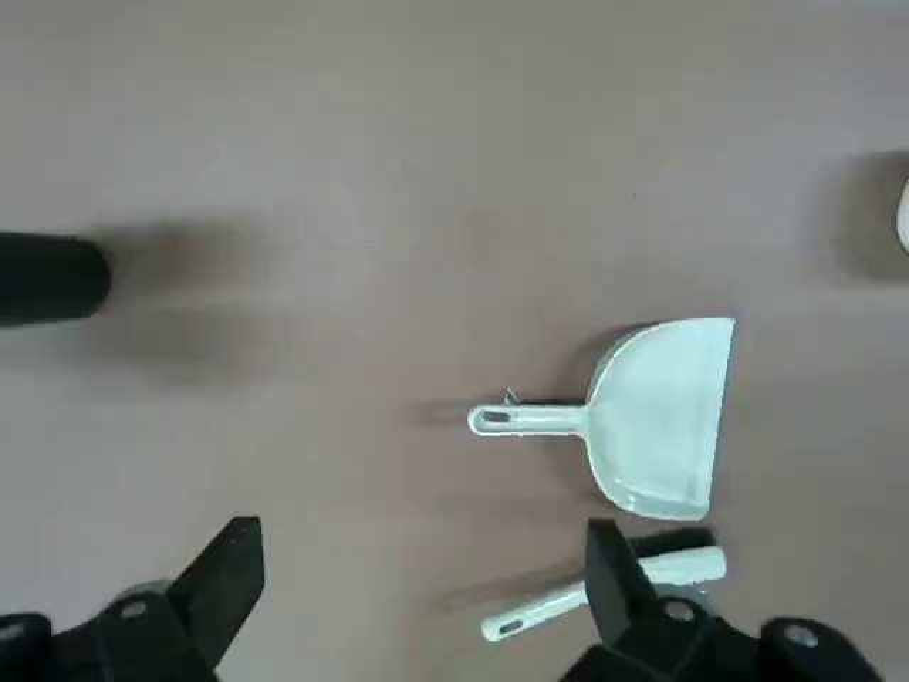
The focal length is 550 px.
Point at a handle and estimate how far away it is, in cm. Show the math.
Pixel: (487, 419)
Edge pixels: (467, 420), (583, 420)
Size in the image = 583 - 467 = 116 px
Real size ~ 12.8 cm
Distance = focal length * real size / size in the image = 550 * 12.8 / 116 = 60.7 cm
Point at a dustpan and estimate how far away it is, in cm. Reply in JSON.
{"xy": [648, 418], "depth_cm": 62.9}
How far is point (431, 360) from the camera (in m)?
0.635
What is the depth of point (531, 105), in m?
0.591
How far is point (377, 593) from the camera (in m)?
0.677
